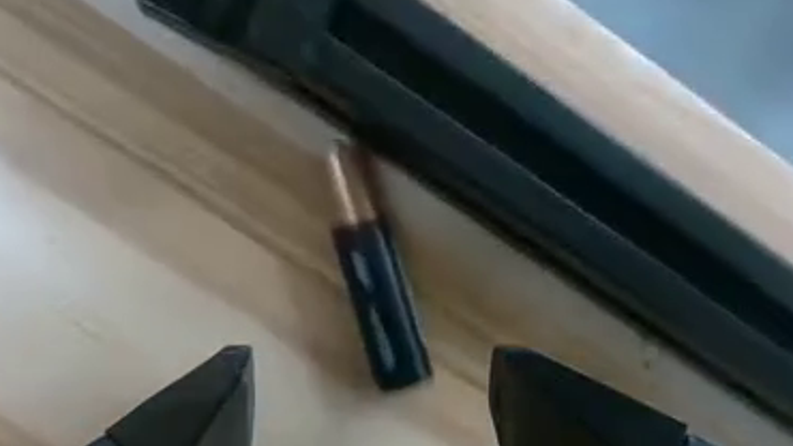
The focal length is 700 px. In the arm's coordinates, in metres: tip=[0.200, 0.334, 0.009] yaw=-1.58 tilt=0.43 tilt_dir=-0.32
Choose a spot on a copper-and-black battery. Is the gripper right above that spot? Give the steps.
Copper-and-black battery: pixel (369, 262)
Going straight down, the gripper lands at: (365, 371)
Error right in the picture ≈ 0.001 m
Error up in the picture ≈ 0.019 m
Picture right, in the arm's axes = (cos(yaw), sin(yaw)) = (cos(-1.58), sin(-1.58)) = (-0.009, -1.000)
Picture up, in the arm's axes = (-sin(yaw), cos(yaw)) = (1.000, -0.009)
Move = error right × picture right + error up × picture up = 0.001 × (-0.009, -1.000) + 0.019 × (1.000, -0.009) = (0.019, -0.001) m
Target = tip + move = (0.200, 0.334) + (0.019, -0.001) = (0.219, 0.333) m
Distance to move = √(0.019² + (-0.001)²) = 0.019 m
Lined up (within 0.02 m)? 0.019 < 0.02, so yes
